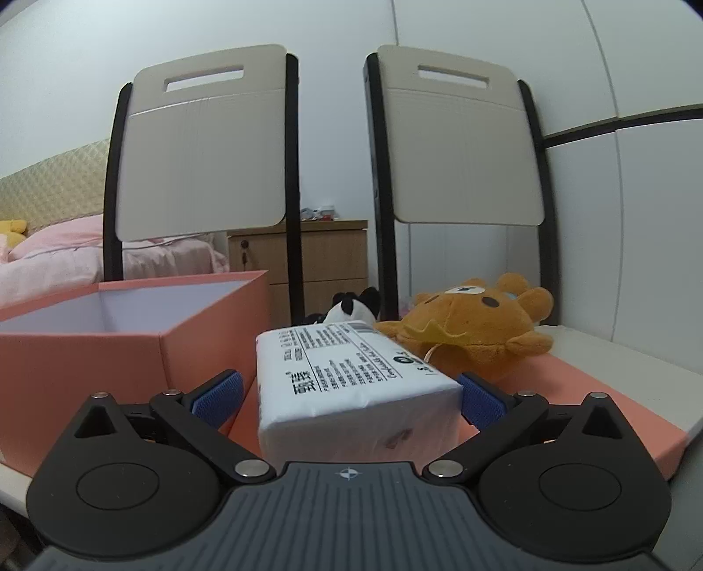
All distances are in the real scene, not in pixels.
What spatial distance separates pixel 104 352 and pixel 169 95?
519 mm

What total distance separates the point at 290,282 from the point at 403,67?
1.350 feet

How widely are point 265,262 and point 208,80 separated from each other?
535mm

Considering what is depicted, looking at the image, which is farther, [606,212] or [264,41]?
[264,41]

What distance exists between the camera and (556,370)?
26.5 cm

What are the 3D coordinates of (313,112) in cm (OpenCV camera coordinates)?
(-15.2, -76.9, 123.1)

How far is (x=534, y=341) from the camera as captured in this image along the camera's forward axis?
0.204 metres

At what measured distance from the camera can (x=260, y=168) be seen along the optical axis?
1.496 feet

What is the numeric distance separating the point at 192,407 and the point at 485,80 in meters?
0.676

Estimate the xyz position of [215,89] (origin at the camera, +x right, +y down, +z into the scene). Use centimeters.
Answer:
(-22.4, -34.2, 43.7)

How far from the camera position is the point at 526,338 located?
207 millimetres

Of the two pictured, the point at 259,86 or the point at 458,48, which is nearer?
the point at 259,86

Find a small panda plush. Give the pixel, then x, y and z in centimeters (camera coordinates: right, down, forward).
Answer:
[354, 308], at (0.4, 1.2, 29.9)

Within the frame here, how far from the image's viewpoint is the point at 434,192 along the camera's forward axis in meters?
0.480

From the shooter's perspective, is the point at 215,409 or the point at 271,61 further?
the point at 271,61

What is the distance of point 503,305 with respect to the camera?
23.2 centimetres

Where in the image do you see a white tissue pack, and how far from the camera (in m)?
[352, 382], 0.130 m

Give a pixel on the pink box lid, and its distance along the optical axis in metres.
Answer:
(563, 380), 0.243 metres

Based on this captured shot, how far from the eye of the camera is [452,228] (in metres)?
1.013

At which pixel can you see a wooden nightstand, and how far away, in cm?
[325, 259], 93.9 cm

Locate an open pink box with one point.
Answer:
(132, 343)

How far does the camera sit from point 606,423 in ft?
0.232

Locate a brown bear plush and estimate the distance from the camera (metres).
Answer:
(475, 325), 0.217 metres
